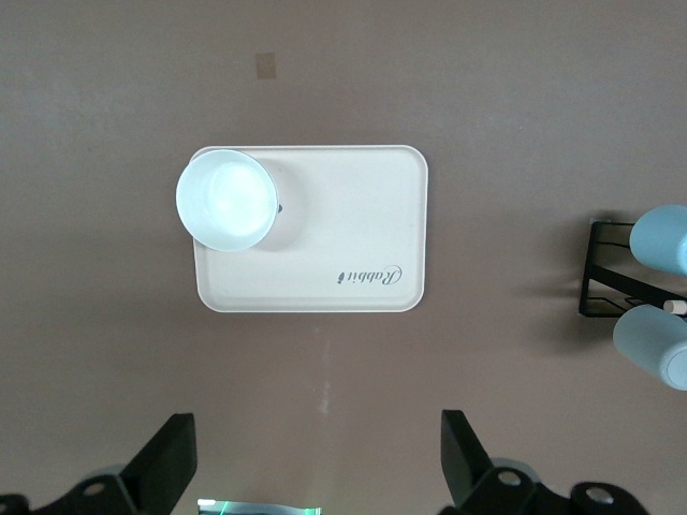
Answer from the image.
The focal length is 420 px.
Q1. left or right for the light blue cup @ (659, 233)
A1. I'm going with right.

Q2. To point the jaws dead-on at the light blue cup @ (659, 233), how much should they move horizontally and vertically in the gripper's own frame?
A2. Move 34.2 cm to the right and 6.9 cm up.

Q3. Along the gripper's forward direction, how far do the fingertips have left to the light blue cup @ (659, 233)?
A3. About 28.1 cm.

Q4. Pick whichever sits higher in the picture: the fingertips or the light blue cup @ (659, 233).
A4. The light blue cup @ (659, 233) is higher in the picture.

